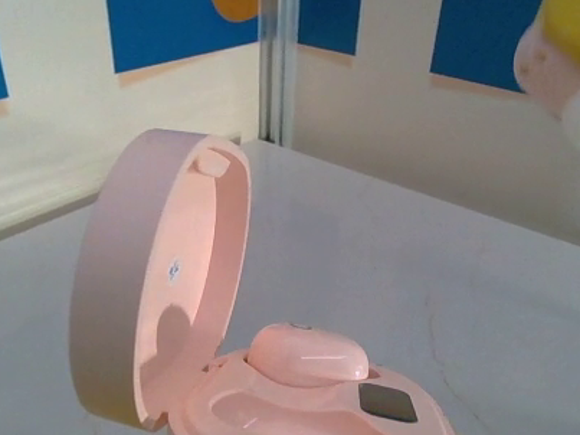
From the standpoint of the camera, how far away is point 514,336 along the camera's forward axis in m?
0.468

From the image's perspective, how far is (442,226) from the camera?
633 millimetres

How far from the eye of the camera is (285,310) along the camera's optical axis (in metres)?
0.487

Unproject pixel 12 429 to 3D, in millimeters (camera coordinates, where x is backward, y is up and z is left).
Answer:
(-363, -139, 182)

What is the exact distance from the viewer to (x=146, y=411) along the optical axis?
3.05 inches

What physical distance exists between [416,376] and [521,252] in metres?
0.243

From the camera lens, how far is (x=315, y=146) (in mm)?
884

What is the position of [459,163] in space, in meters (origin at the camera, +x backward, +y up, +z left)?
(-0.748, 0.071, -0.224)

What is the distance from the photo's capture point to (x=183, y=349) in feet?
0.328

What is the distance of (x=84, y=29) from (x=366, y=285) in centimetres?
39.0

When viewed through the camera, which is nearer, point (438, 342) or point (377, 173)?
point (438, 342)

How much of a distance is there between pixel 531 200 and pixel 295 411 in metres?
0.700

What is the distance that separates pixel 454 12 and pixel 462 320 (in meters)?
0.393

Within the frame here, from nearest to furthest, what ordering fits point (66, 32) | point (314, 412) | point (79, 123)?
point (314, 412) < point (66, 32) < point (79, 123)

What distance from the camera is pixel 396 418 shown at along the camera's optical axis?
0.254ft

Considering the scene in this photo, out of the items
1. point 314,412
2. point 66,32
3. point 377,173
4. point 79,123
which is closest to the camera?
point 314,412

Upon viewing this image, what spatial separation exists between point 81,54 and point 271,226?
267 millimetres

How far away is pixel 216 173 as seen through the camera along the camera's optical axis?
0.317 feet

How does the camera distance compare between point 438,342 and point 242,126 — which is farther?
point 242,126

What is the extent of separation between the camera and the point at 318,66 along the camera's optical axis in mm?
831

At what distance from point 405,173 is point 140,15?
397 mm

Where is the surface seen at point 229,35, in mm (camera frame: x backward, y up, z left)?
(-781, 242, 80)

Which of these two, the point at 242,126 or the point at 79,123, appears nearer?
the point at 79,123
